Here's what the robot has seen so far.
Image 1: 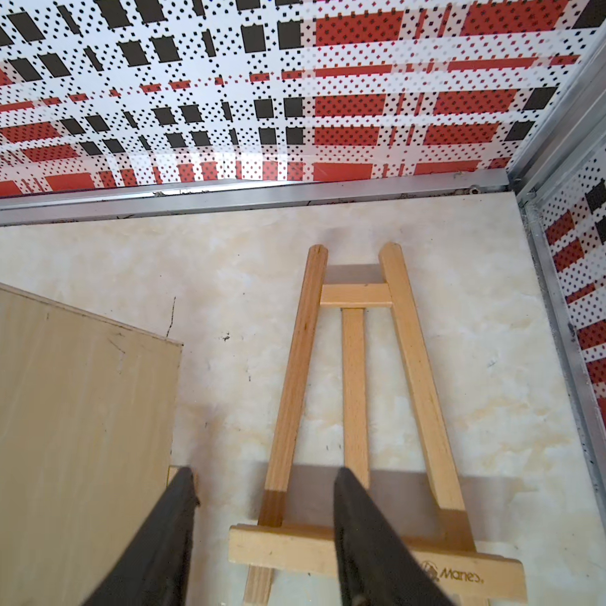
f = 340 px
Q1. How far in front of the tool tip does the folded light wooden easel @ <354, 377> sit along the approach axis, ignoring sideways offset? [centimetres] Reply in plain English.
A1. The approach-axis offset between the TCP and the folded light wooden easel @ <354, 377> is 17.6 centimetres.

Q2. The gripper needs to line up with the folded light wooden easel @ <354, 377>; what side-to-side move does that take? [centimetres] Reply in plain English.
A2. The left/right gap between the gripper fingers and the folded light wooden easel @ <354, 377> measures 8.3 centimetres to the right.

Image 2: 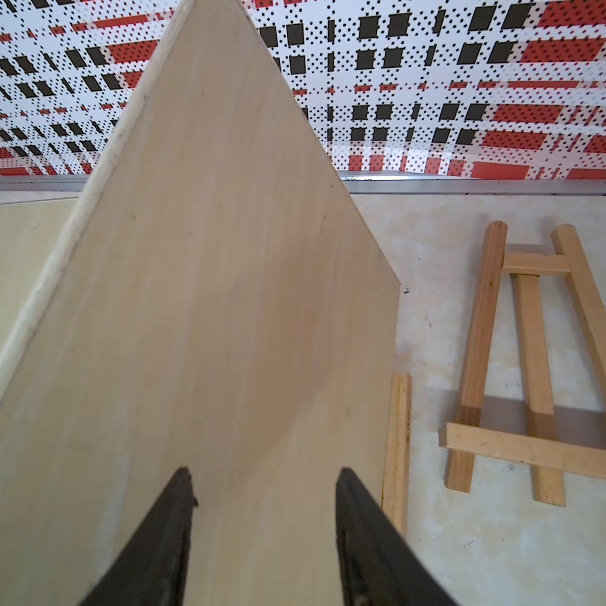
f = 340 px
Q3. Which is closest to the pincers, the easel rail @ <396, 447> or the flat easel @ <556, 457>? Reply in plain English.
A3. Looking at the easel rail @ <396, 447> and the flat easel @ <556, 457>, the one closer to the robot's fingers is the easel rail.

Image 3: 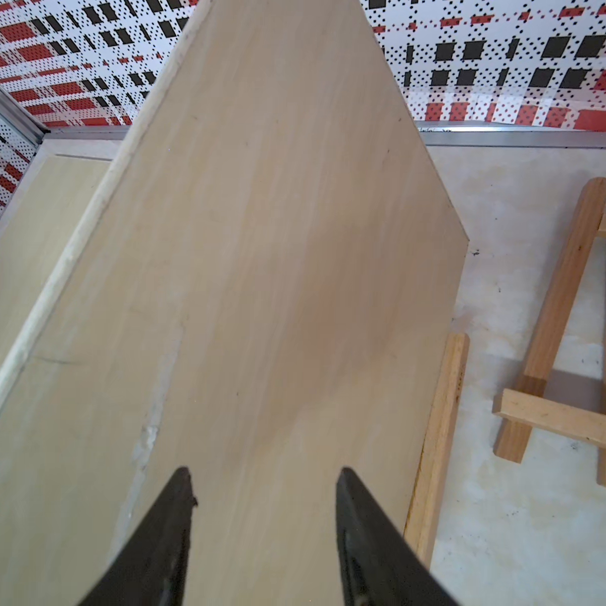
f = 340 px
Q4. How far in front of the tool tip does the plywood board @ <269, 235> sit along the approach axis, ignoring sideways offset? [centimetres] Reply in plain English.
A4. The gripper's remaining advance to be level with the plywood board @ <269, 235> is 8.6 centimetres.

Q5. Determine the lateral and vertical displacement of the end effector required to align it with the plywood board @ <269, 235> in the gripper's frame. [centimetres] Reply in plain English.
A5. To point right at the plywood board @ <269, 235>, I need to shift 0.4 centimetres to the right and 4.3 centimetres up.

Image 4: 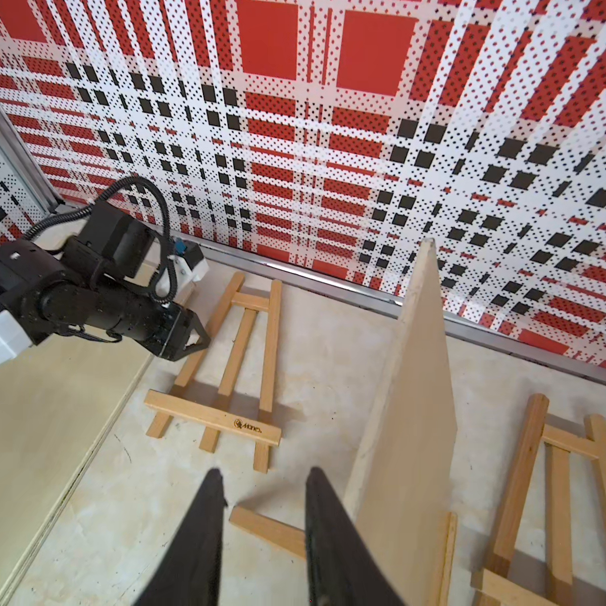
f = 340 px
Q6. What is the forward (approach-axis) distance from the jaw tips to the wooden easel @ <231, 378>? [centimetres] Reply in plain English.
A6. Only counting the approach direction, the wooden easel @ <231, 378> is forward of the fingertip plane by 34.6 centimetres.

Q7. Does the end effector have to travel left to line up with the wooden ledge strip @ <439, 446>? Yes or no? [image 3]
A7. No

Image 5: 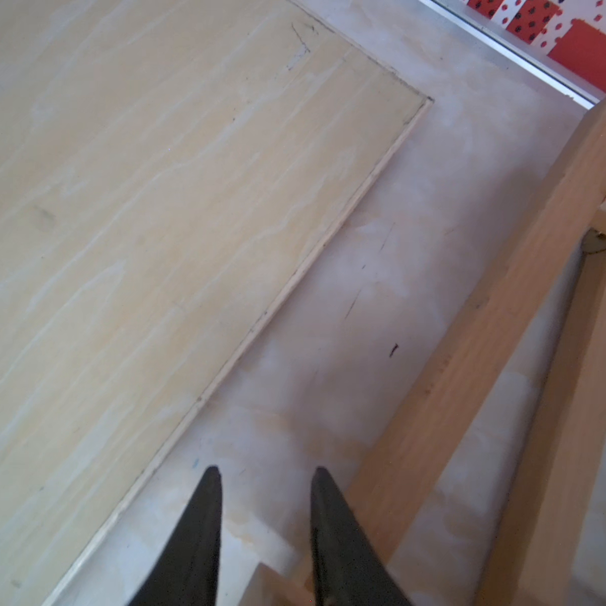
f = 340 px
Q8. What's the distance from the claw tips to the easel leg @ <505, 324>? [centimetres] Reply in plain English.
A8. Distance from the claw tips to the easel leg @ <505, 324> is estimated at 10.8 centimetres.

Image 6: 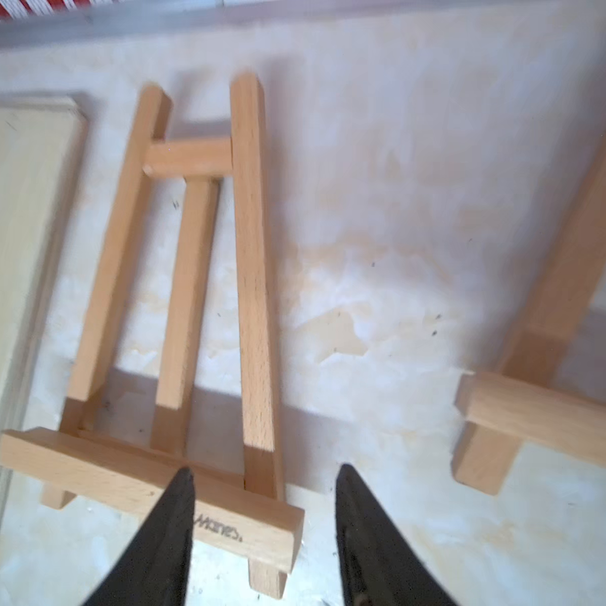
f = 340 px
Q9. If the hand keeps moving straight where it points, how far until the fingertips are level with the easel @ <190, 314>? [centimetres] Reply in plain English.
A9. The gripper's remaining advance to be level with the easel @ <190, 314> is 13.1 centimetres.

